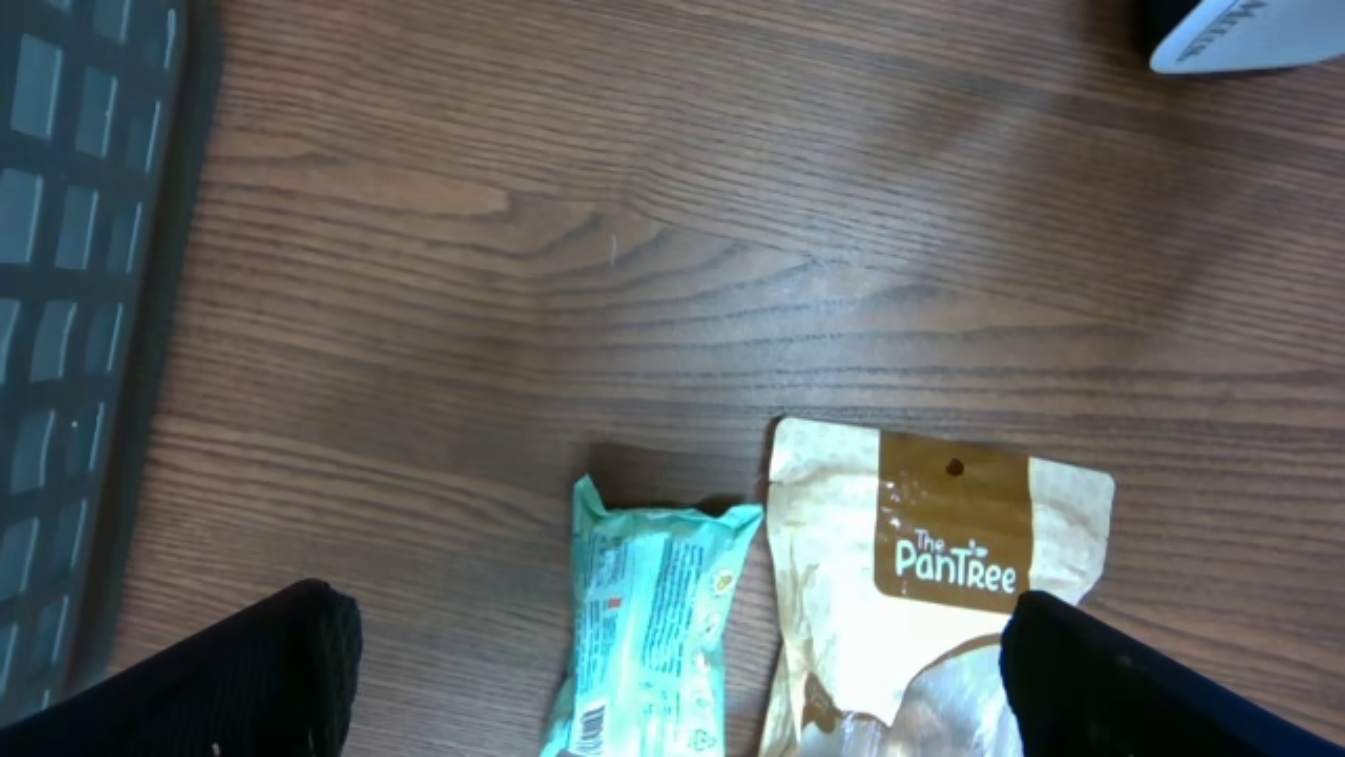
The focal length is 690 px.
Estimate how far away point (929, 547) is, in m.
0.27
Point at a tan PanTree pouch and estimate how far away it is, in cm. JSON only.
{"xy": [921, 526], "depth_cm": 27.4}
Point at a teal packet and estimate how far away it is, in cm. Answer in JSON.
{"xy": [656, 568], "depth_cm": 26.8}
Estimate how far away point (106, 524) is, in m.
0.26
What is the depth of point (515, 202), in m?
0.29
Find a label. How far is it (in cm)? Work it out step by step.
Pixel: (955, 497)
Opposite edges: (946, 605), (961, 444)
Size in the image = sqrt((961 - 946)**2 + (605 - 444)**2) = 162 px
Real size ~ 6.7 cm
Depth = focal length * real size / size in the image = 690 * 6.7 / 162 = 28.5 cm
